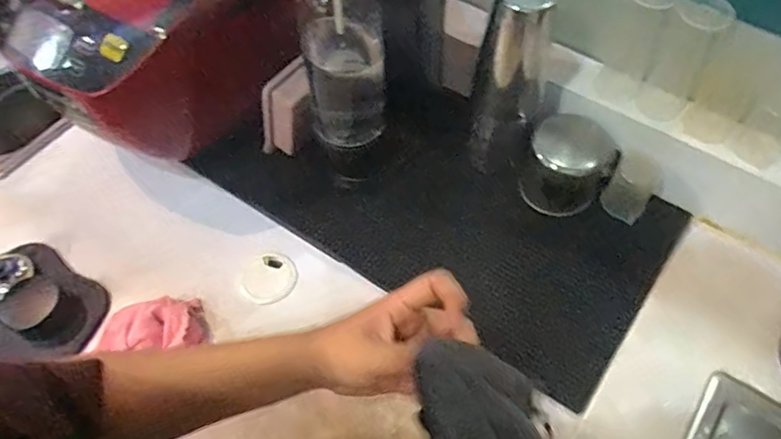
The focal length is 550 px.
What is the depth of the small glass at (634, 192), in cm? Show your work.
Edge pixels: (648, 156), (616, 219)
Physical size ≈ 8.4 cm
Size in pixels = √((648 − 616)² + (219 − 156)²) = 71 px
Distance = focal length × physical size / size in pixels = 550 × 8.4 / 71 = 65.1 cm
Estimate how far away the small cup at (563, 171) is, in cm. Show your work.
Edge pixels: (568, 113), (568, 216)
Physical size ≈ 12.6 cm
Size in pixels = 216 − 113 = 103 px
Distance = focal length × physical size / size in pixels = 550 × 12.6 / 103 = 67.3 cm
